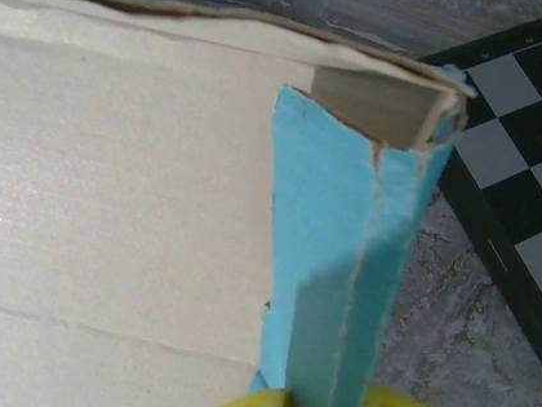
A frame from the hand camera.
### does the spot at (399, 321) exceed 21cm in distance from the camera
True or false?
true

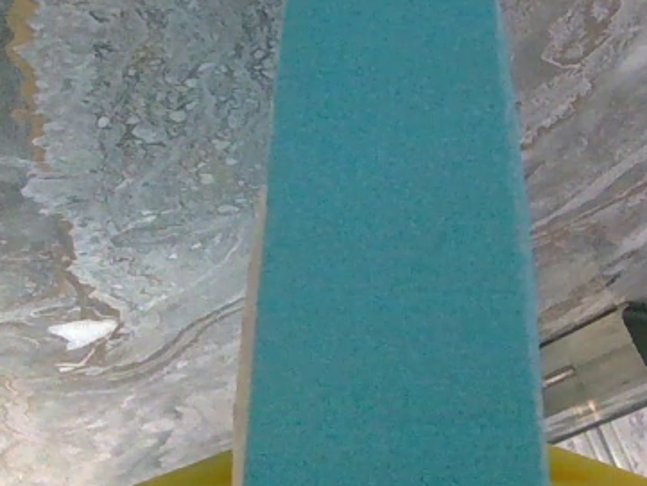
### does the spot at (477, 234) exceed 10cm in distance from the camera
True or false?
false

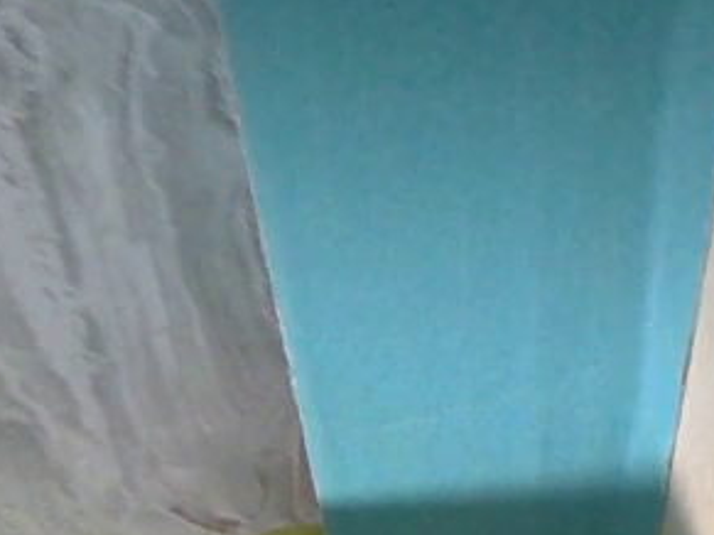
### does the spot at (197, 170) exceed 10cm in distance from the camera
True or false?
true

